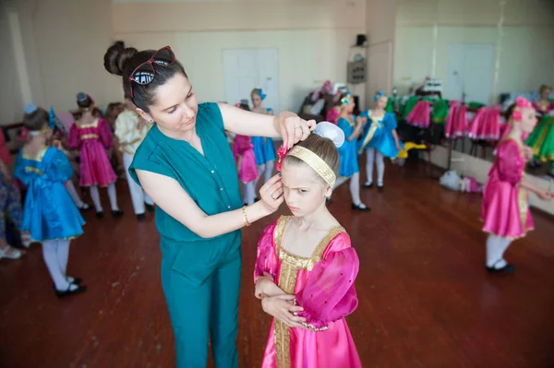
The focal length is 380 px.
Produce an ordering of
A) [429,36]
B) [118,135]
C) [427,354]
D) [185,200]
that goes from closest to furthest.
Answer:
1. [185,200]
2. [427,354]
3. [118,135]
4. [429,36]

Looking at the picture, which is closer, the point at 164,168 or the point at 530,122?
the point at 164,168

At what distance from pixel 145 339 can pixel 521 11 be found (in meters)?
6.62

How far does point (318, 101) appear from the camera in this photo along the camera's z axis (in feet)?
28.9

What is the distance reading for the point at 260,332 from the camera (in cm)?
237

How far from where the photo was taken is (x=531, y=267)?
3.02 m

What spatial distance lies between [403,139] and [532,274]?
3922mm

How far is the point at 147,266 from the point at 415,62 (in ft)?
22.8

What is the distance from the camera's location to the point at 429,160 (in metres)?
6.09

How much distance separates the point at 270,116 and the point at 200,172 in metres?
0.32

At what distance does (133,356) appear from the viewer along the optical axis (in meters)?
2.21

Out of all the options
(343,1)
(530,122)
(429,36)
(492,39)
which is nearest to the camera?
(530,122)

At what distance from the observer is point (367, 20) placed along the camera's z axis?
9461 mm

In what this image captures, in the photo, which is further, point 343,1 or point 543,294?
point 343,1

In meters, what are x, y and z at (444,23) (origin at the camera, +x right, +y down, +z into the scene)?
(3.23, -3.10, 7.32)

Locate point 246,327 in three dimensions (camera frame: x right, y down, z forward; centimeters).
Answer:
(-19, 92, 242)

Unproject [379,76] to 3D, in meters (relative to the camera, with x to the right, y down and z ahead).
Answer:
(2.41, -2.56, 8.98)

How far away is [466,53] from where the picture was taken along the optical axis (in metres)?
6.94

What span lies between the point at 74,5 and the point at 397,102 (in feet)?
20.7

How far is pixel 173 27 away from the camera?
9289mm

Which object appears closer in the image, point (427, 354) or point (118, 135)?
point (427, 354)

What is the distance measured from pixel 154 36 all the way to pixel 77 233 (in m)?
7.73

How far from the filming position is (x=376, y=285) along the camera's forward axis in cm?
286
